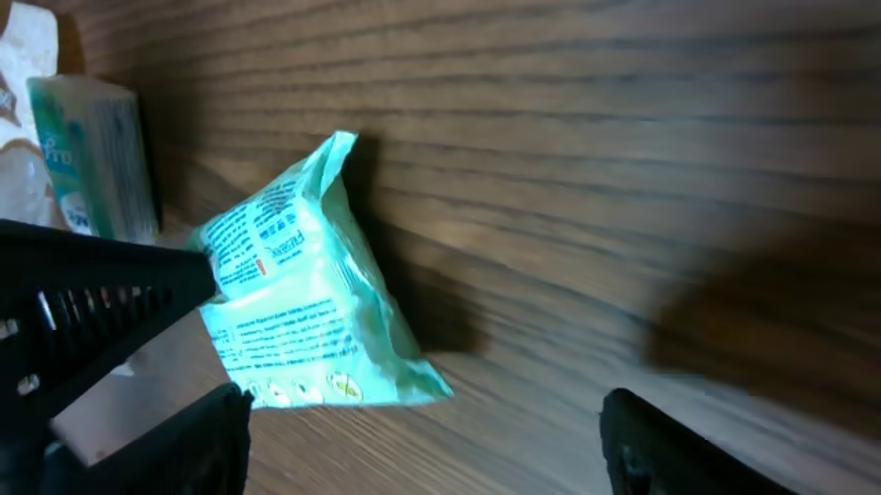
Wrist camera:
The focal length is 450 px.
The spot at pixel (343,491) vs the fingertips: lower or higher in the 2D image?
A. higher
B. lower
B

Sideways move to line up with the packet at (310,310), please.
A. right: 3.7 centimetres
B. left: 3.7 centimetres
B

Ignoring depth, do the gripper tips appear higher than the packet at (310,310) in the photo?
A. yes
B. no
B

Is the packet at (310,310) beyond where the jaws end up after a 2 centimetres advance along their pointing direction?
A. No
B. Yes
B

